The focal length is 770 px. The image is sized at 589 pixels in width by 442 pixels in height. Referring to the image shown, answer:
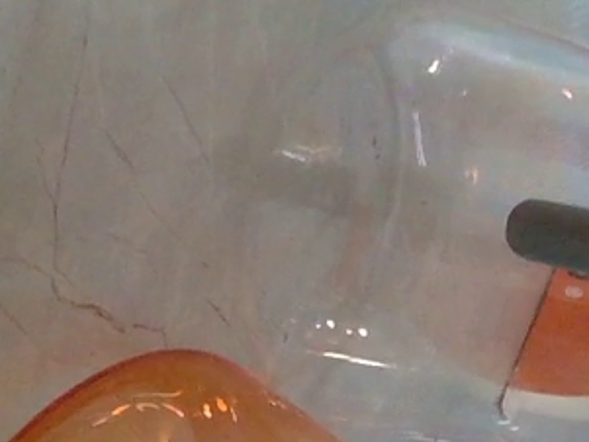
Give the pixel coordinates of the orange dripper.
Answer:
[188,394]

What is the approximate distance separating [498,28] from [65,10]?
0.218m

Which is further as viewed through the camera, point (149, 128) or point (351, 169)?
point (351, 169)

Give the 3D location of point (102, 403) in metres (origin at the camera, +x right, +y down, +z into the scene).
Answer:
(-0.037, 0.035, 0.144)

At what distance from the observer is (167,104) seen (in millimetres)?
143

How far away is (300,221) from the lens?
0.200m

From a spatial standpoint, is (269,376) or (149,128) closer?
(149,128)

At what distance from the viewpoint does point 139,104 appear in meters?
0.136

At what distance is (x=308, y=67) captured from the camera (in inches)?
7.32

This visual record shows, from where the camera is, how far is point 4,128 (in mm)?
110

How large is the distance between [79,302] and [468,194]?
0.193 m

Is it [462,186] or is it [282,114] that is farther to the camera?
[462,186]

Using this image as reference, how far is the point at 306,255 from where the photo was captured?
20.7 cm

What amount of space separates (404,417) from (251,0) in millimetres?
186

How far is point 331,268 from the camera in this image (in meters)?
0.222

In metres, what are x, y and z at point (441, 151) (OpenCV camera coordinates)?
(0.048, -0.024, 0.271)

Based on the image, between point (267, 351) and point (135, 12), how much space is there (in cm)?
10.0

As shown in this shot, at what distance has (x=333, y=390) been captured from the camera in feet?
0.793
